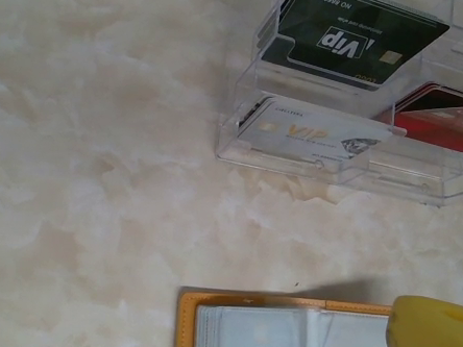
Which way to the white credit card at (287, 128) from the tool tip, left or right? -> Right
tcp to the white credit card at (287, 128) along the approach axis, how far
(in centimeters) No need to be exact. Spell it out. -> Eighteen centimetres
